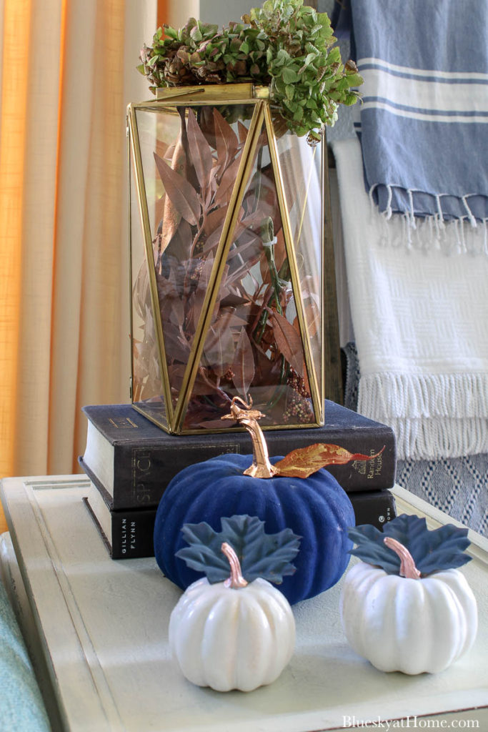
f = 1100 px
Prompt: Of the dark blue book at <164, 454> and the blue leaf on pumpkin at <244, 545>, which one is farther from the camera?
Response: dark blue book

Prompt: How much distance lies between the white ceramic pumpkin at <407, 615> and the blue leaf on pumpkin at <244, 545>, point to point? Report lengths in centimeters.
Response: 11

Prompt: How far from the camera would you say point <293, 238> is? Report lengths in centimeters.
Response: 93

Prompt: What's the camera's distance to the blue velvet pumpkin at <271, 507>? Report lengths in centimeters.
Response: 79

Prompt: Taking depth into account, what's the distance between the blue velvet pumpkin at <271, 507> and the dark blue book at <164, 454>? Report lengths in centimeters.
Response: 14

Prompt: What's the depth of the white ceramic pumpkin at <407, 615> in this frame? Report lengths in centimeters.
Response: 69

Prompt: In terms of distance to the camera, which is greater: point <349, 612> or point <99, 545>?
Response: point <99, 545>

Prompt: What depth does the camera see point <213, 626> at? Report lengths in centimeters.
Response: 68

